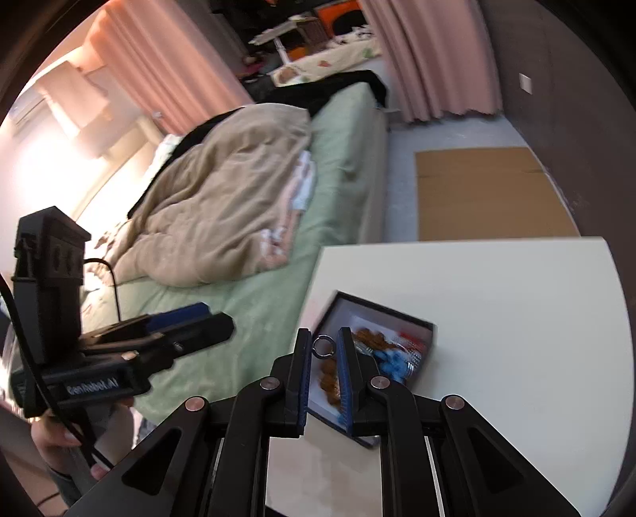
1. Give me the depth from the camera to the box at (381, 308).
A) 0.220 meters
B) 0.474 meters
A
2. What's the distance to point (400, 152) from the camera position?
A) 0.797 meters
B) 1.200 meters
B
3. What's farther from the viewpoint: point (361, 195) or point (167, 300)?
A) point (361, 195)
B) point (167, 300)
A
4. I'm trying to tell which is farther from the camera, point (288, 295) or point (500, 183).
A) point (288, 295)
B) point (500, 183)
B
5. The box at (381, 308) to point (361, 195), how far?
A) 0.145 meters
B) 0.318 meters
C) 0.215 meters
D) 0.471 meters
D
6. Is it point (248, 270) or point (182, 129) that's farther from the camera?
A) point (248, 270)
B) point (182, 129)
B
